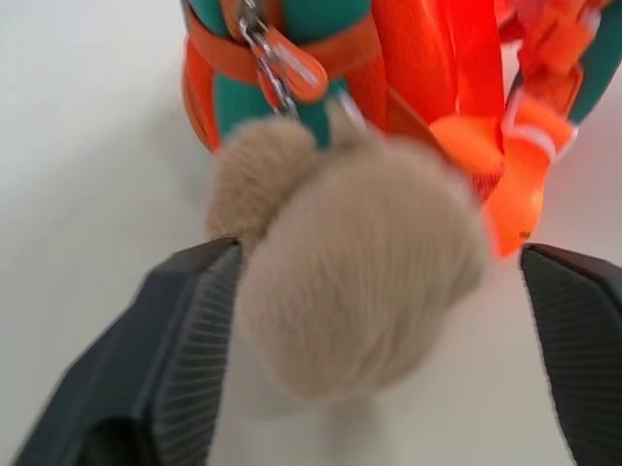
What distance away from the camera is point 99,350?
0.07m

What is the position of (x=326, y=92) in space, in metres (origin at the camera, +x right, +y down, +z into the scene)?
(0.004, -0.039, 0.149)

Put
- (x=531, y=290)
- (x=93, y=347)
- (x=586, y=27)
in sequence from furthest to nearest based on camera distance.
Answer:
1. (x=586, y=27)
2. (x=531, y=290)
3. (x=93, y=347)

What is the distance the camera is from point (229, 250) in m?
0.09

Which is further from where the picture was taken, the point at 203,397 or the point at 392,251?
the point at 392,251

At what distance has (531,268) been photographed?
9.9 centimetres

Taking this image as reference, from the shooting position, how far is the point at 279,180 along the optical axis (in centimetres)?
13.1

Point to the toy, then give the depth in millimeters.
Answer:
[358, 279], 118 millimeters

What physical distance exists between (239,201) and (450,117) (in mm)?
94

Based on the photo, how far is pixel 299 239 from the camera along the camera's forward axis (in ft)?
0.40

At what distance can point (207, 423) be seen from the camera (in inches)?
3.05

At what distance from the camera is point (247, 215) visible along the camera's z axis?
0.13m

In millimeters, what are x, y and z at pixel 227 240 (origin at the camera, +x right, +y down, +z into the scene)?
(-15, 1, 98)

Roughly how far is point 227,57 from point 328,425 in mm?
108

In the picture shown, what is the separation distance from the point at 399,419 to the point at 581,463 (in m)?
0.07

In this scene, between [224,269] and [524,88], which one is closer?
[224,269]

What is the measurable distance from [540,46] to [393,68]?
2.65 inches

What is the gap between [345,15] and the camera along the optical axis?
0.15m
